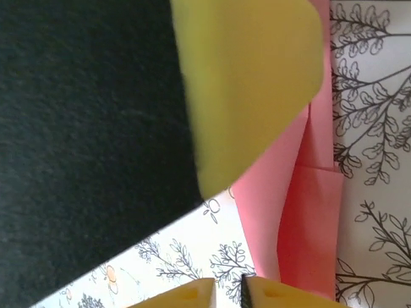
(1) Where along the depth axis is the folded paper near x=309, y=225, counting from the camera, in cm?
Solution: I'd say 9.8 centimeters.
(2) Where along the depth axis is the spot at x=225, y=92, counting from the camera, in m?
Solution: The depth is 0.042 meters.
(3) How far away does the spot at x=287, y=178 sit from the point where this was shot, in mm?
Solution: 102 millimeters from the camera.
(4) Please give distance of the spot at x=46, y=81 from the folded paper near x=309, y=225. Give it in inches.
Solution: I get 3.3 inches.
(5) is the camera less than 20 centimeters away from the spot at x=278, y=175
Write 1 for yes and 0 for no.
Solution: 1
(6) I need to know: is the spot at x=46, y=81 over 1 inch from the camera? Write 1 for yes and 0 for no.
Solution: 1
